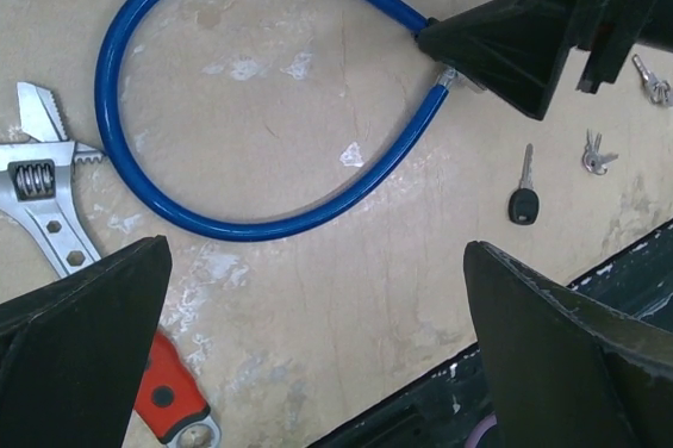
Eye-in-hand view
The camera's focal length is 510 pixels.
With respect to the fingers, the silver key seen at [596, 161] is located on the right.
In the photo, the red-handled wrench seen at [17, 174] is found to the left of the gripper.
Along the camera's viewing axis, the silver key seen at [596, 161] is 431 millimeters out.
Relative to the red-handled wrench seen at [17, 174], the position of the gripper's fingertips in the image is lower.
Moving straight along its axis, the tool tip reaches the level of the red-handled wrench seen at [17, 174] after 91 millimeters.
